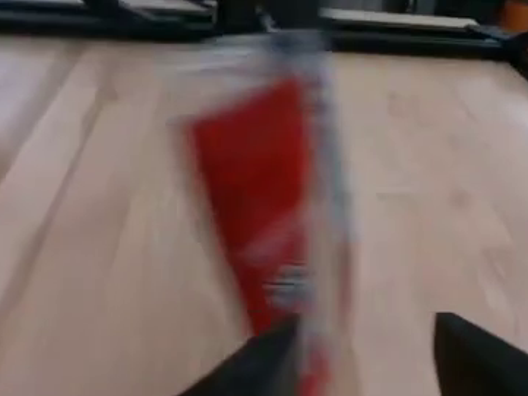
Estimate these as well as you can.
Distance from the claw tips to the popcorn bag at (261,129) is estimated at 77 millimetres.
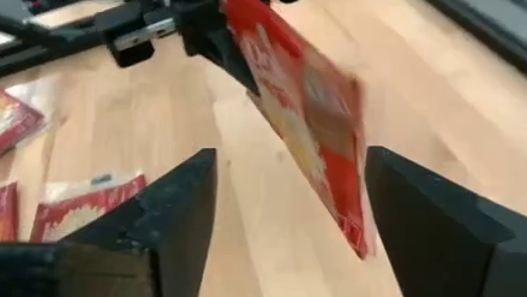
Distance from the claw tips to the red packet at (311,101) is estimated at 67 millimetres.
